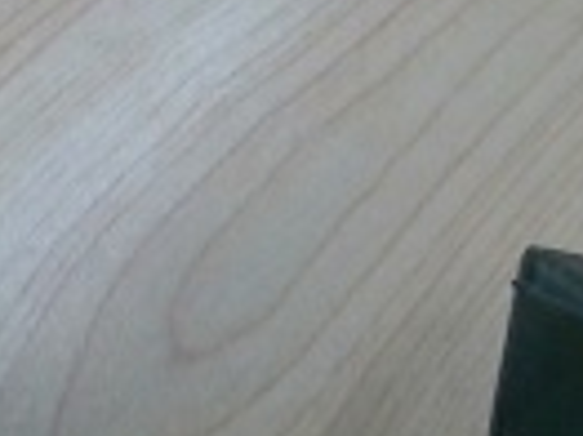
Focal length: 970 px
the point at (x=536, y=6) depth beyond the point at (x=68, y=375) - 0.04 metres
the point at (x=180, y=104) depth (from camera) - 0.14 metres
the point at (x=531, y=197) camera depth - 0.14 metres
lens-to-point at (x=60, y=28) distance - 0.15 metres
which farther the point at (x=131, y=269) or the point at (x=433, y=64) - the point at (x=433, y=64)
